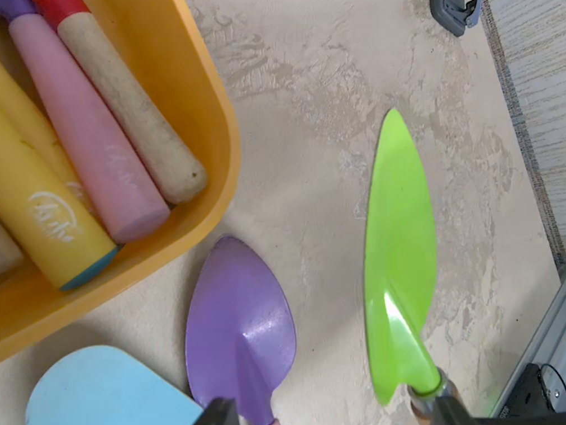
Operator: Which direction, right or left, would a camera pan that heads toward the grey hole punch?
Robot: right
Operator: If you index the photo as a matrix with rows counted from the top, does the pink handle at (132,208) sit in an earlier row than the grey hole punch?
Robot: no
Operator: If the gripper's lateral error is its position minus the grey hole punch's, with leftward positive in the camera view, is that error negative or positive?
Robot: positive
Operator: Rotating the picture 90 degrees counterclockwise, which would sit farther left, the grey hole punch or the pink handle at (132,208)?
Robot: the grey hole punch
Operator: In a depth map from this camera where larger values mean farther, would the pink handle at (132,208) have a larger value than the grey hole punch?
Robot: no
